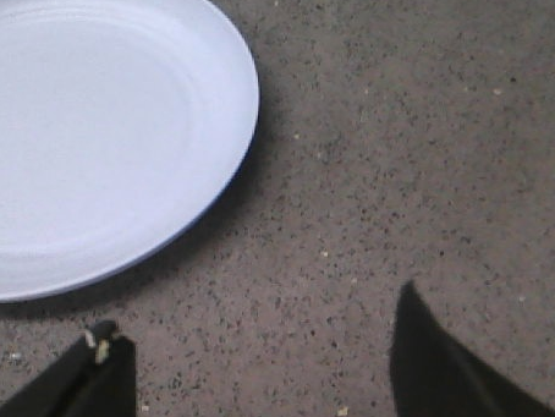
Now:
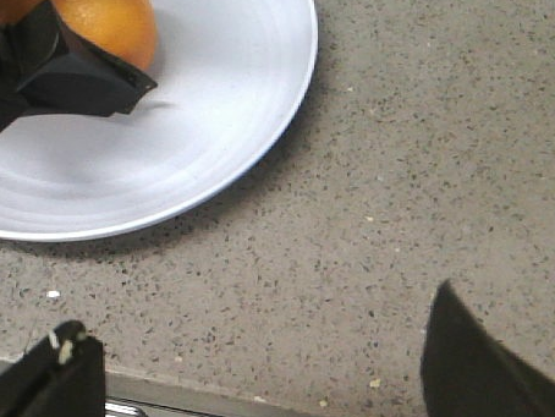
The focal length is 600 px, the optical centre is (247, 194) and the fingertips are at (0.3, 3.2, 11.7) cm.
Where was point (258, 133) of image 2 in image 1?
[209, 182]
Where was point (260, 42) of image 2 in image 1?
[208, 100]
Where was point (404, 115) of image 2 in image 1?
[349, 156]
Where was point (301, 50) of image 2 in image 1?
[245, 104]
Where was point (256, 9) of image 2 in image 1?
[201, 72]
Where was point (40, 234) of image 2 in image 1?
[3, 295]
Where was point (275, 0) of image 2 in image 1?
[219, 63]
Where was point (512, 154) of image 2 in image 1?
[454, 183]
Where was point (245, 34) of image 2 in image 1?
[192, 95]
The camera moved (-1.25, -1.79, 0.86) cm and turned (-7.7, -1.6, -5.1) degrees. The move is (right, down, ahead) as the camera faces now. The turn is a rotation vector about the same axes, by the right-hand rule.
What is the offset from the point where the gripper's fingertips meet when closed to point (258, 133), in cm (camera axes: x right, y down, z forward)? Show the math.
In image 1: (209, 182)
Lens distortion: small
With the camera's turn undone = (209, 182) rotated by (7.7, 1.6, 5.1) degrees = (230, 98)
Parallax in y = 98 - 133 = -35 px
Pixels from centre = 98 - 194 = -96 px
Depth = (focal length · move down - pixels from centre · move ahead) / parallax = (600 · (-1.79) - (-96) · 0.86) / (-35) = (-1074 - (-82.56)) / (-35) = -991.44 / (-35) = 28.3 cm
Right of the camera = (x - centre x) · depth / focal length = (258 - 247) · 28.3 / 600 = 0.5 cm
Down from the camera = (y - centre y) · depth / focal length = (133 - 194) · 28.3 / 600 = -2.9 cm
Offset = (right, down, depth) - fingertips = (0.5, -2.9, 28.3) - (0.3, 3.2, 11.7) = (0.2, -6.1, 16.6) cm
Is that point where the fingertips would close? no
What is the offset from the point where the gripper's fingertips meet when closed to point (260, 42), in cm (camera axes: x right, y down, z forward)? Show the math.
In image 1: (208, 100)
Lens distortion: small
With the camera's turn undone = (208, 100) rotated by (7.7, 1.6, 5.1) degrees = (236, 13)
Parallax in y = 13 - 42 = -29 px
Pixels from centre = 13 - 194 = -181 px
Depth = (focal length · move down - pixels from centre · move ahead) / parallax = (600 · (-1.79) - (-181) · 0.86) / (-29) = (-1074 - (-155.66)) / (-29) = -918.34 / (-29) = 31.7 cm
Right of the camera = (x - centre x) · depth / focal length = (260 - 247) · 31.7 / 600 = 0.7 cm
Down from the camera = (y - centre y) · depth / focal length = (42 - 194) · 31.7 / 600 = -8.0 cm
Offset = (right, down, depth) - fingertips = (0.7, -8.0, 31.7) - (0.3, 3.2, 11.7) = (0.4, -11.2, 20.0) cm
Is that point where the fingertips would close? no
